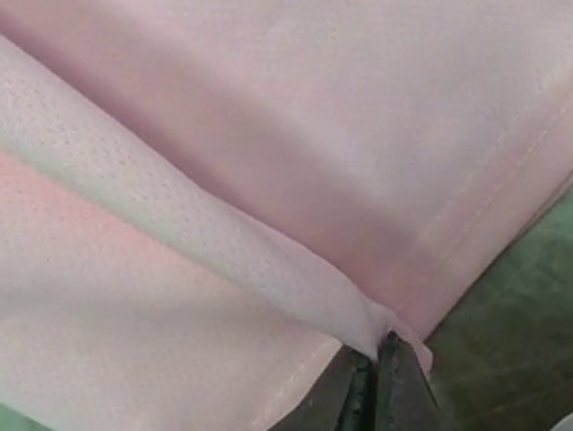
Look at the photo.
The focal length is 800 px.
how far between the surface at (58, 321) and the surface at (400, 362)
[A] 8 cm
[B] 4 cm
A
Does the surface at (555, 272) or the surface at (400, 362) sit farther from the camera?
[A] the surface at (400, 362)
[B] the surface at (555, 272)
B
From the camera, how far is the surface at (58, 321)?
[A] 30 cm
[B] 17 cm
B
